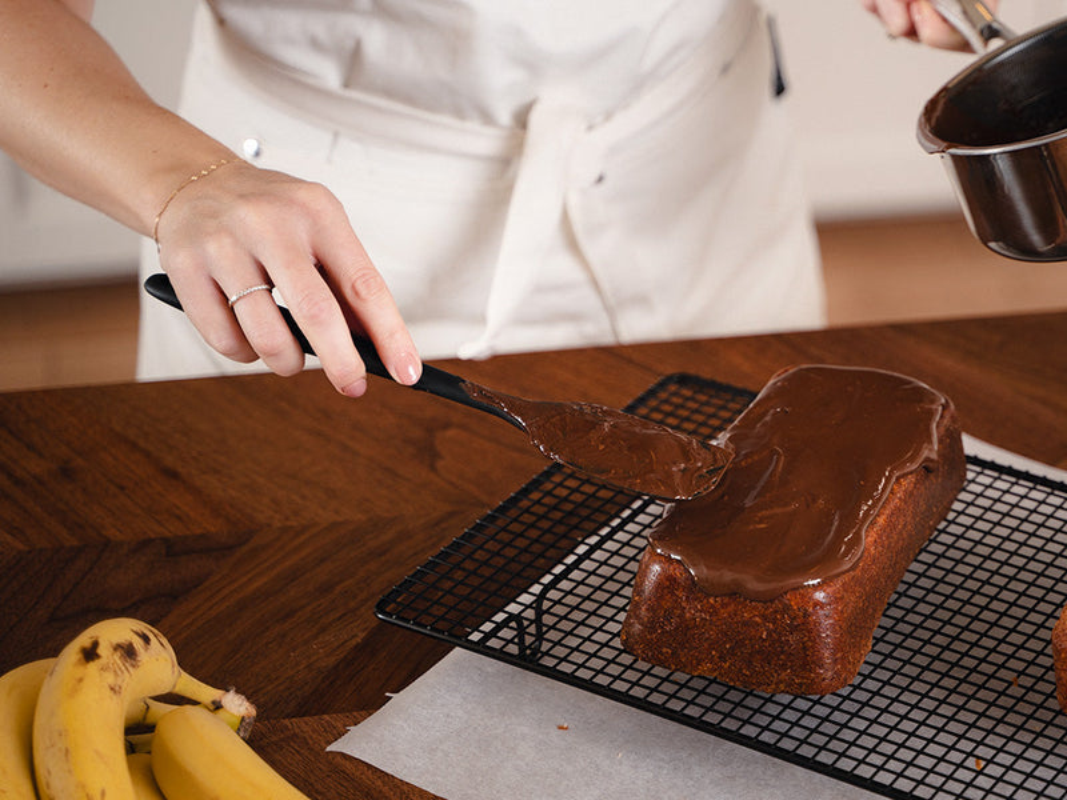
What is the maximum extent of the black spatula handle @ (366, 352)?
approx. 0.190 m
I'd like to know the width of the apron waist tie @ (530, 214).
approx. 0.032 m
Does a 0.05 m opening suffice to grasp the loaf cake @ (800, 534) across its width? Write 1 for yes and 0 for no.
0
